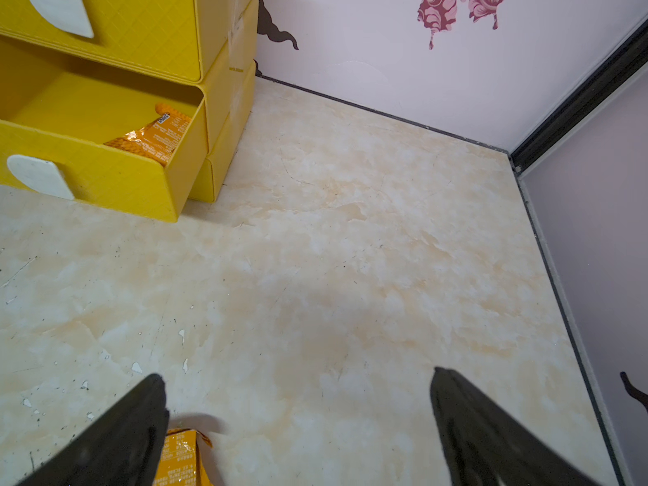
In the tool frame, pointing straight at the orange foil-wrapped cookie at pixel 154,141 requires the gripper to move up.
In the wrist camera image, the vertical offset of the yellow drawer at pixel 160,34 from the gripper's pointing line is 116 mm up.
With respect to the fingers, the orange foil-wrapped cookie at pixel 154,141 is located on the left.
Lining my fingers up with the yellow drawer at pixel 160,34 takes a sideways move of 104 mm left.
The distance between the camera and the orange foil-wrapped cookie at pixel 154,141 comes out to 259 mm.
